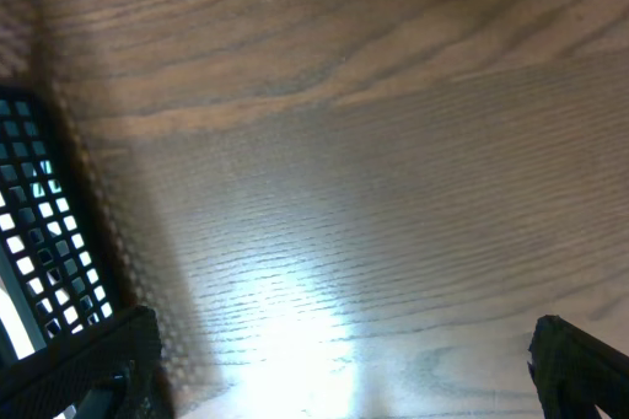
**Question:** How much more must the gripper move forward for its fingers to be level with the black basket at pixel 27,210?
**Answer:** ~12.0 cm

**Question:** how much to nudge the hand left or right for the black basket at pixel 27,210
**Answer:** Left 17.3 cm

